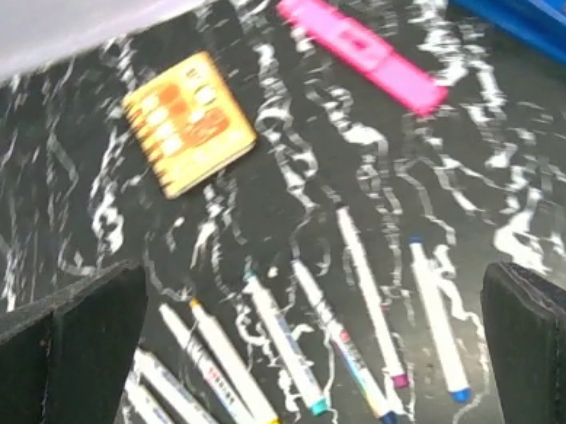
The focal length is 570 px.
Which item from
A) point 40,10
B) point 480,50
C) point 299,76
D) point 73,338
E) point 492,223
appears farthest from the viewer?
point 40,10

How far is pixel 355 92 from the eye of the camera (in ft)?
1.453

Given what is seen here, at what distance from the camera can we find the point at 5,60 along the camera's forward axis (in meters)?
0.567

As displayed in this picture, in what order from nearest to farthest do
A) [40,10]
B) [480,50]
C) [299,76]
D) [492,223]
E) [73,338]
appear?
1. [73,338]
2. [492,223]
3. [480,50]
4. [299,76]
5. [40,10]

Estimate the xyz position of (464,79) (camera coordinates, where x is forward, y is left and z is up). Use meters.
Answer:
(0.416, -0.136, 0.099)

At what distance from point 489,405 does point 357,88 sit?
24.9cm

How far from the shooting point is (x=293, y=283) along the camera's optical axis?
0.412 meters

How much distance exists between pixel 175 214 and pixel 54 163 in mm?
134

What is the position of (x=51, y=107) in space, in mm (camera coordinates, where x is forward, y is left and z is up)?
(540, 208, 95)

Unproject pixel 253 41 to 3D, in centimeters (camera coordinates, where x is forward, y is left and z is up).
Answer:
(48.9, 2.4, 14.4)

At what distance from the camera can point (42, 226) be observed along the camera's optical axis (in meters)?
0.501

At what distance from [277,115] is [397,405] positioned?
236 mm

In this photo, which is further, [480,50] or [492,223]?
[480,50]

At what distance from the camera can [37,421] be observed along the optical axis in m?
0.098

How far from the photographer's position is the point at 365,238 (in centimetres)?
40.4

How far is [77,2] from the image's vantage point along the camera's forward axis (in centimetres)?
52.3

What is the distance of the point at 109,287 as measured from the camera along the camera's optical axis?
129 mm

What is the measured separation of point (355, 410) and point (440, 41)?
0.278m

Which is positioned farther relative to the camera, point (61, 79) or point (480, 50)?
point (61, 79)

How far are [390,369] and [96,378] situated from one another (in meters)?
0.272

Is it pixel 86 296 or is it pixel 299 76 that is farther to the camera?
pixel 299 76

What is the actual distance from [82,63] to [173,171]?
0.544 feet

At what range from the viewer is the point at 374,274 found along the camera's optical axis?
39.4 cm
